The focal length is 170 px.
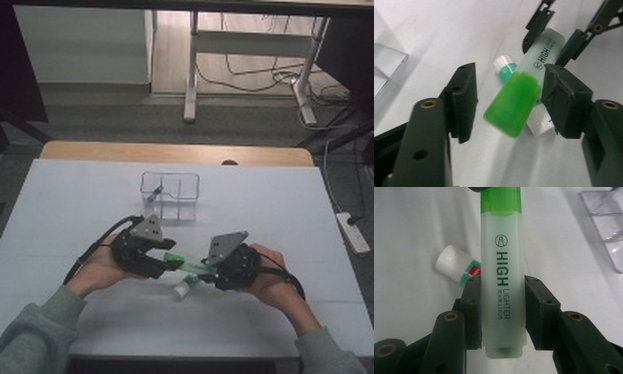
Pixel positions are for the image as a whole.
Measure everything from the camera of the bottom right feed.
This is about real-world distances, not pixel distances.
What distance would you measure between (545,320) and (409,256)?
13.8 centimetres

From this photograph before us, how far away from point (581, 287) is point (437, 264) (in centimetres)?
15.2

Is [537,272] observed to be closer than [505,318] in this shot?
No

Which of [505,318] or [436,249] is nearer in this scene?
[505,318]

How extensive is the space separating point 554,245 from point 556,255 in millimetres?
12

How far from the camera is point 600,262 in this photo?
0.209 m

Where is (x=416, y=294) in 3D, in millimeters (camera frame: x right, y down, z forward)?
(-73, 12, 145)

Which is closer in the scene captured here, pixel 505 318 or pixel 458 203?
pixel 505 318

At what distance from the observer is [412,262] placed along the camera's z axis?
0.502ft

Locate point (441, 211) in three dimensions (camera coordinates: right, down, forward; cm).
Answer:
(-6.2, -7.5, 17.9)

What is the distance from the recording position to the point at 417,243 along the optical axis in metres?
0.161

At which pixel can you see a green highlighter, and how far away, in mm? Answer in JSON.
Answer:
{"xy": [501, 265], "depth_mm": 82}

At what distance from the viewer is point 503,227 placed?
83mm

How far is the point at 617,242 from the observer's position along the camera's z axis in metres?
0.219

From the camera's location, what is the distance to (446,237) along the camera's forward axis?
170mm

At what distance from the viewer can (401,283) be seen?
0.475 feet

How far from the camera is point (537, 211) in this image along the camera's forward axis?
213 millimetres

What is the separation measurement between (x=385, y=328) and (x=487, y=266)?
0.109 meters
